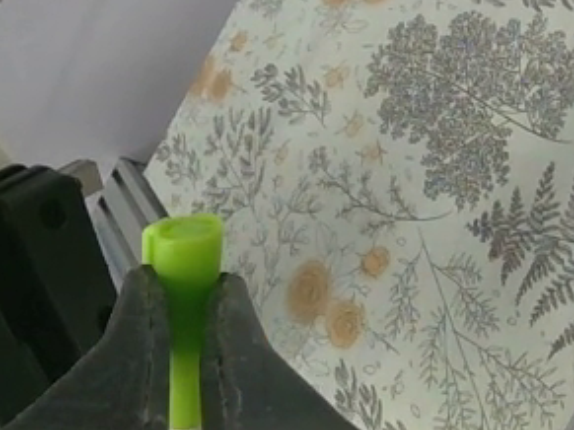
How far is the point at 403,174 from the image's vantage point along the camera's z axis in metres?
0.488

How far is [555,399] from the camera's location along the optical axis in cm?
37.9

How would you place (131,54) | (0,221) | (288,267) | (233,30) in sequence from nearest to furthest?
(0,221) < (288,267) < (233,30) < (131,54)

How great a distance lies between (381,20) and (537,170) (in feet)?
0.555

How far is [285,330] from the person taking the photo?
529 millimetres

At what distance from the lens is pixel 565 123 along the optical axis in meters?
0.415

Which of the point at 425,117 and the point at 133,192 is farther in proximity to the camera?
the point at 133,192

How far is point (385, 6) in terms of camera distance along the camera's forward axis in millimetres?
539

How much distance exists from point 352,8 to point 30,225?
0.395 meters

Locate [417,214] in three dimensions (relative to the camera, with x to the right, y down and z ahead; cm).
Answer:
(6.9, -0.1, 47.1)

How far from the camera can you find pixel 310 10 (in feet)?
1.980

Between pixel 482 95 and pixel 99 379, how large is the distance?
39.4 centimetres

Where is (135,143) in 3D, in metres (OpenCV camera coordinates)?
(-0.140, -0.066, 0.771)

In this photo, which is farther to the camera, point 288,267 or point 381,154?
point 288,267

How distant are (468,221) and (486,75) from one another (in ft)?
0.262

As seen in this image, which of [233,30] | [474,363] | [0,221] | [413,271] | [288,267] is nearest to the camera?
[0,221]

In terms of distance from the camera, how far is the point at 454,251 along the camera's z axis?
445 millimetres

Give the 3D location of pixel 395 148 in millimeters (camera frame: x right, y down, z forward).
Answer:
(60, -38, 497)

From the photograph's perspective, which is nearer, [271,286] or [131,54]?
[271,286]

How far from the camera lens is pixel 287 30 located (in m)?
0.620

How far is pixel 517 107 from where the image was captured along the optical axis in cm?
43.9

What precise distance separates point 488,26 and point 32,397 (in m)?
0.346

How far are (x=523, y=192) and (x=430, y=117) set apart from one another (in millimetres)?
83
